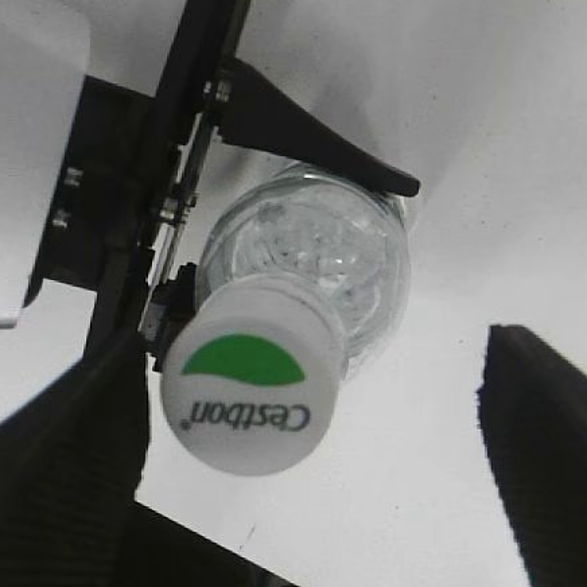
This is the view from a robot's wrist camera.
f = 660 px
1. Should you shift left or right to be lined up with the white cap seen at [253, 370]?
Left, judging by the image.
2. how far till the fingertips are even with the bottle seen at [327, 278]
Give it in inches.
2.0 inches more.
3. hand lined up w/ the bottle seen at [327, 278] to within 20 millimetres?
yes
